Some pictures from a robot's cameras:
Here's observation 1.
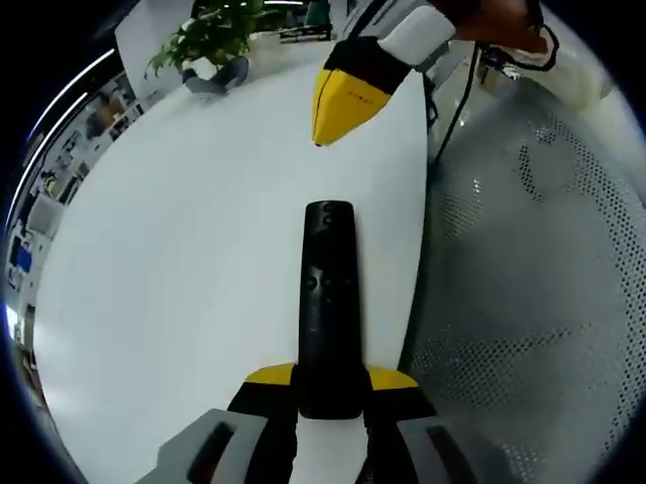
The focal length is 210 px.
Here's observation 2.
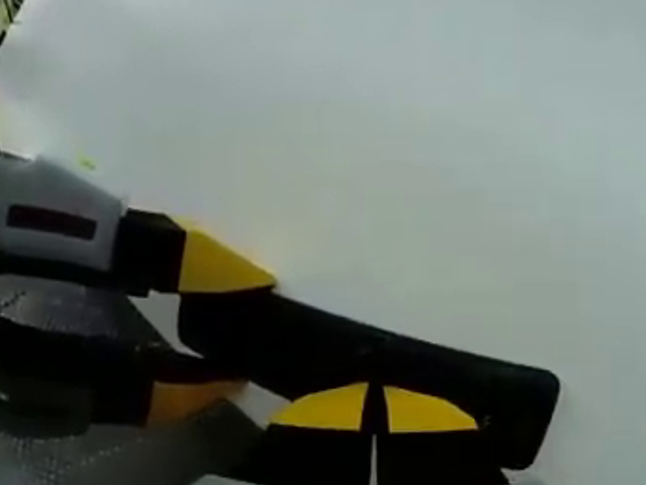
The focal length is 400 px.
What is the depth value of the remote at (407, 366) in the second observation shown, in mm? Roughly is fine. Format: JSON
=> {"answer_mm": 120}
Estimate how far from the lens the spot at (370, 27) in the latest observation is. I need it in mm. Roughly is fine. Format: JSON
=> {"answer_mm": 154}
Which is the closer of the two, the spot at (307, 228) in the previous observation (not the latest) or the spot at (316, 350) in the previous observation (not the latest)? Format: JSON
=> {"answer": "spot at (316, 350) in the previous observation (not the latest)"}
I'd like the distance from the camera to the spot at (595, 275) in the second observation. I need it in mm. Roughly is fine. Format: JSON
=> {"answer_mm": 111}
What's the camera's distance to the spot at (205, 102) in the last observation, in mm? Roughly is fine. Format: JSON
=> {"answer_mm": 189}
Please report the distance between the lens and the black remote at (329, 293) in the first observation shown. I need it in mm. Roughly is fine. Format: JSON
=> {"answer_mm": 119}
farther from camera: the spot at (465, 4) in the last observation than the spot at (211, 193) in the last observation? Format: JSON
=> {"answer": false}
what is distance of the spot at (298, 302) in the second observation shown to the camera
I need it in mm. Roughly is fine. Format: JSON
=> {"answer_mm": 151}
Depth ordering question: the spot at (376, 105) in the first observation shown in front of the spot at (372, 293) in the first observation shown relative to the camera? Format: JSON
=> {"answer": true}
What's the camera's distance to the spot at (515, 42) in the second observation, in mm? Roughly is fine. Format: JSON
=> {"answer_mm": 127}
